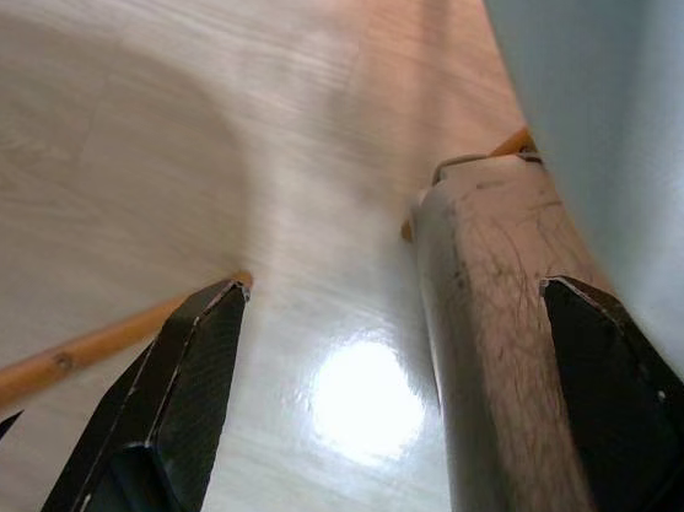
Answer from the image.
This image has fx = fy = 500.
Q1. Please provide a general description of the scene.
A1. The image shows a pale, glossy floor that reflects a bright light, with two dark gripper jaws reaching in from the lower part of the view. An orange-brown wooden piece lies at the left, while a long, pale object with dark, hair-like marks is at the right. A smooth, pale bluish surface fills the upper right corner.

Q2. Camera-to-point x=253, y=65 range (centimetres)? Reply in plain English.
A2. Point x=253, y=65 lies at roughly 53.9 centimeters from the camera.

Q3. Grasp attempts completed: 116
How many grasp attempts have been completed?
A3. A total of 116 grasp attempts have been completed.

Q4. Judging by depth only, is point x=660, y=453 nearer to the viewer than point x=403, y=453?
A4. Yes

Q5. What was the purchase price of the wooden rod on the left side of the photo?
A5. The photo does not show what the wooden rod cost, so its price cannot be determined.

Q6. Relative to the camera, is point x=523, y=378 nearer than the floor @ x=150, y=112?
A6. Yes

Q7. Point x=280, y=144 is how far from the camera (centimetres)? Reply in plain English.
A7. Seen from the camera, point x=280, y=144 lies at a depth of 54.0 centimeters.

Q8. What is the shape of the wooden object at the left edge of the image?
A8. It is a long, slender rod.

